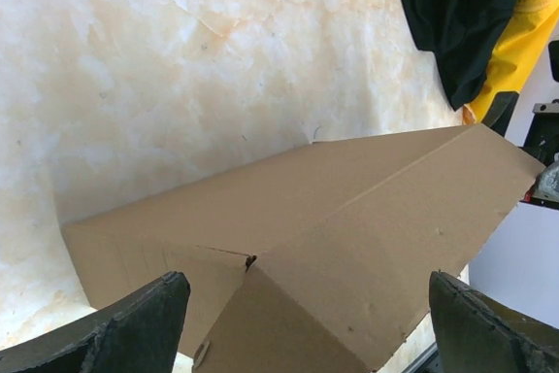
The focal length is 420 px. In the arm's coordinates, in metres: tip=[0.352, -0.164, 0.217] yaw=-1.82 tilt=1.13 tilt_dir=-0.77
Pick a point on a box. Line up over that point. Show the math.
Box: at (307, 239)
Spot straight below the gripper: (306, 281)
Offset right in the picture ≈ 0.011 m
Offset up in the picture ≈ 0.015 m
Picture right, in the arm's axes = (cos(yaw), sin(yaw)) = (cos(-1.82), sin(-1.82)) = (-0.247, -0.969)
Picture up, in the arm's axes = (-sin(yaw), cos(yaw)) = (0.969, -0.247)
Move = offset right * picture right + offset up * picture up = 0.011 * (-0.247, -0.969) + 0.015 * (0.969, -0.247) = (0.012, -0.014) m
New position = tip + move = (0.352, -0.164) + (0.012, -0.014) = (0.364, -0.178) m
Length of the move = sqrt(0.012^2 + (-0.014)^2) = 0.018 m
Lined up before the move (within 0.02 m)? 0.018 < 0.02, so yes
